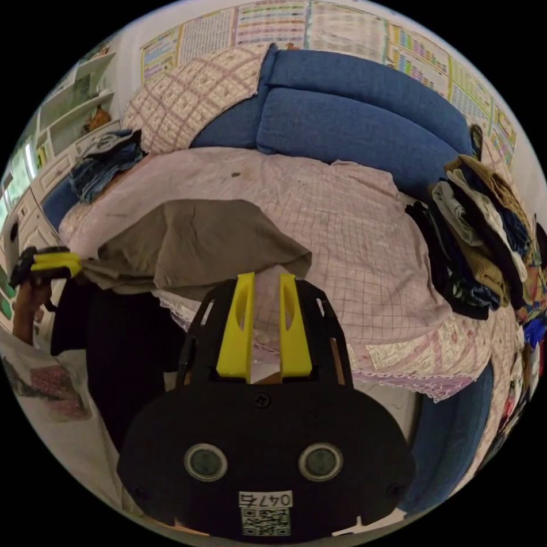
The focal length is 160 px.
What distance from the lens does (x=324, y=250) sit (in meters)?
0.276

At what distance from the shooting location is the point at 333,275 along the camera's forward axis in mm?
252

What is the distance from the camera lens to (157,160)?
55.2cm

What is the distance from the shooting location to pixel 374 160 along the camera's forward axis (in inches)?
16.89

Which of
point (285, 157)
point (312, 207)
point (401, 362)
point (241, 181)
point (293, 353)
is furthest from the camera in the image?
point (285, 157)

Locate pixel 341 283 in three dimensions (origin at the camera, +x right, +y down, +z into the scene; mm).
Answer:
(109, 15, 245)

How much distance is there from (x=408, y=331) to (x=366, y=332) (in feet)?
0.271

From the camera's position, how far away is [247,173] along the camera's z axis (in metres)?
0.439

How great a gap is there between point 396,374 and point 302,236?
0.339 meters

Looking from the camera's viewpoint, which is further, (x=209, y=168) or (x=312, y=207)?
(x=209, y=168)

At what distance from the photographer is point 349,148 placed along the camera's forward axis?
0.433m

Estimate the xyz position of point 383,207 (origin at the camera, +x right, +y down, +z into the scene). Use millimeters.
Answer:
(328, -199, 393)

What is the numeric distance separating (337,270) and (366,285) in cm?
5.7

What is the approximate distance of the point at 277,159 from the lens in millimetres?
509

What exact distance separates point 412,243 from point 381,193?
0.737ft

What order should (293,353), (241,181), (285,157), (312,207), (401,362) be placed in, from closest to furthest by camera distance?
(293,353)
(401,362)
(312,207)
(241,181)
(285,157)

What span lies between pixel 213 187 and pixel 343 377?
472mm

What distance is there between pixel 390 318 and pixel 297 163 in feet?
1.794

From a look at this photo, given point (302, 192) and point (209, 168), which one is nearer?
point (302, 192)

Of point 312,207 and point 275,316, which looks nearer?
point 275,316

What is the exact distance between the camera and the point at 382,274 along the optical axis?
0.838 ft

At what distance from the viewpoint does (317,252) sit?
0.273 meters

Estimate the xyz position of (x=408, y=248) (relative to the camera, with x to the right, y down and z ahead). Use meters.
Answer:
(0.321, -0.061, 0.304)
